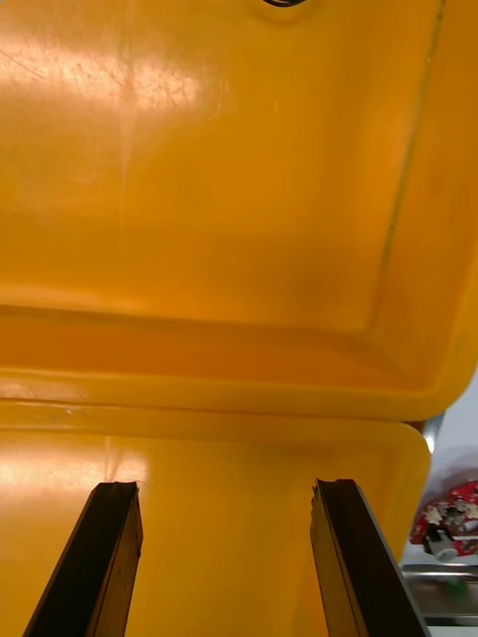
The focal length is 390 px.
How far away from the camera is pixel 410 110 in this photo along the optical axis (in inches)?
8.16

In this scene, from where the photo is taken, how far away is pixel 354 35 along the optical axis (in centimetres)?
19.5

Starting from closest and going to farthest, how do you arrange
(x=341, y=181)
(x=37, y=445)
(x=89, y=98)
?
1. (x=89, y=98)
2. (x=341, y=181)
3. (x=37, y=445)

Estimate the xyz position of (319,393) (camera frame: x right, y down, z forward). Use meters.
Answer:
(0.040, 0.038, 0.176)

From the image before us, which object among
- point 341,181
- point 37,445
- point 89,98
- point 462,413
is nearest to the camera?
point 89,98

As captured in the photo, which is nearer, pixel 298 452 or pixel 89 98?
pixel 89 98

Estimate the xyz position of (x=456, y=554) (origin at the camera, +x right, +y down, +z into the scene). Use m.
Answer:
(0.162, 0.176, 0.276)

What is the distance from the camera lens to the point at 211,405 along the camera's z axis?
0.568 ft

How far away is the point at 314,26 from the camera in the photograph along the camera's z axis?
7.54 inches

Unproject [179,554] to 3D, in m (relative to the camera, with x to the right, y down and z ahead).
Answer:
(-0.035, 0.174, 0.275)

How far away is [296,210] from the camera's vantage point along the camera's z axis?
216 mm

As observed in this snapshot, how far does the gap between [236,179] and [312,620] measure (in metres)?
0.311

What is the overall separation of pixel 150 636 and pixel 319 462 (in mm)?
191

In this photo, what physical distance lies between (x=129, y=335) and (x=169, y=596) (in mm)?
214

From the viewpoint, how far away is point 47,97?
0.189m

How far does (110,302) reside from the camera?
0.220 m

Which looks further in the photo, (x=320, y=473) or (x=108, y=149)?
(x=320, y=473)

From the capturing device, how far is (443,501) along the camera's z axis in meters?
0.271

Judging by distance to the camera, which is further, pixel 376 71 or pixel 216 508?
pixel 216 508

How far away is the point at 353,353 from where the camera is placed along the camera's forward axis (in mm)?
216

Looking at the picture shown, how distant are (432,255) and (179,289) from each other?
0.132 meters

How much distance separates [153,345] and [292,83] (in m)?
0.151

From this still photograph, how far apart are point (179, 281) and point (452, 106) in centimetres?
16.1
